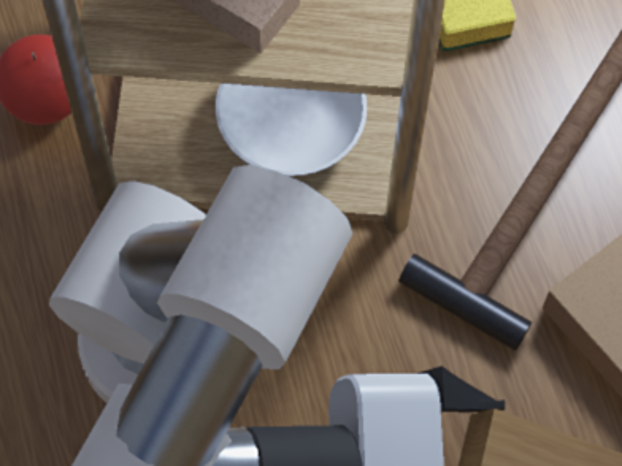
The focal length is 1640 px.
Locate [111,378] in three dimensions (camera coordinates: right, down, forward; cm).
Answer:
(-15.2, 11.1, 126.9)

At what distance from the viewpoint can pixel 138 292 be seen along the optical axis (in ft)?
3.608

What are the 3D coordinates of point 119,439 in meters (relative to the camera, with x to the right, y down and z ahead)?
(-0.120, 0.130, 1.048)

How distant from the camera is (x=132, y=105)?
54.45 inches

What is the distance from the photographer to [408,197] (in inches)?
50.85

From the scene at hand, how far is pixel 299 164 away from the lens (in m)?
1.354

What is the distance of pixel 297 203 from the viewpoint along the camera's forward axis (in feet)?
3.318

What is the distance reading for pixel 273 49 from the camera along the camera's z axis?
1.151 metres

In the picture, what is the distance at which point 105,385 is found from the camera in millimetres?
1266

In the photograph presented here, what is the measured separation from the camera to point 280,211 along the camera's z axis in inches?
39.68

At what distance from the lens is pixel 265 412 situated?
1.295 meters

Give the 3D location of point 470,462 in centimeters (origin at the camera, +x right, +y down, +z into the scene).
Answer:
(11.3, 16.3, 116.3)
